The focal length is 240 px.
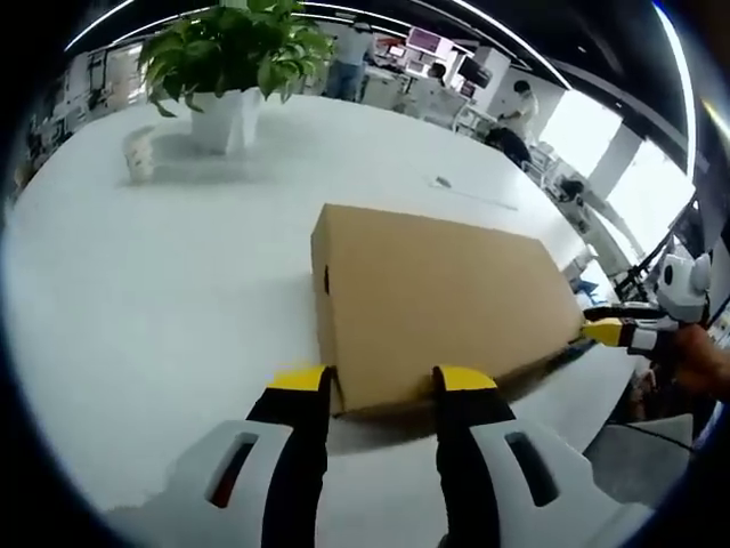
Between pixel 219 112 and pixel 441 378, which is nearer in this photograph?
pixel 441 378

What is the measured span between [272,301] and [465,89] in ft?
13.774

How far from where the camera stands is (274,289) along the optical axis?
229mm

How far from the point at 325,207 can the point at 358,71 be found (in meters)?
2.781

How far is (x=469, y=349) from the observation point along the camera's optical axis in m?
0.139

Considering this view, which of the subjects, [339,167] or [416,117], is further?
[416,117]

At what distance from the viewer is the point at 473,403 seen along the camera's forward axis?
0.075 metres

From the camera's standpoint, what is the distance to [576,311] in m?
0.211

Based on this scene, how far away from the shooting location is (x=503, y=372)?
134 millimetres

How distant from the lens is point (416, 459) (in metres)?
0.157

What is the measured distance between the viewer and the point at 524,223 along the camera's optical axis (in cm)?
53.4

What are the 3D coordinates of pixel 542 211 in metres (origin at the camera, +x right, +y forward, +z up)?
(0.576, 0.672, 0.182)

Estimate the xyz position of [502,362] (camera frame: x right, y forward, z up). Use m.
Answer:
(0.088, 0.139, -0.067)

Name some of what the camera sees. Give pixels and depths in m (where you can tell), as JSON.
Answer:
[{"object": "small cup", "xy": [139, 153]}, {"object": "potted plant", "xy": [226, 57]}, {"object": "closed brown shoe box", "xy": [439, 297], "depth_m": 0.157}]

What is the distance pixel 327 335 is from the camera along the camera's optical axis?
13.6 cm

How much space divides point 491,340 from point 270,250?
0.237m

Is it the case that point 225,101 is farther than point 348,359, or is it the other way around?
point 225,101

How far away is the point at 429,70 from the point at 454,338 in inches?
126.63
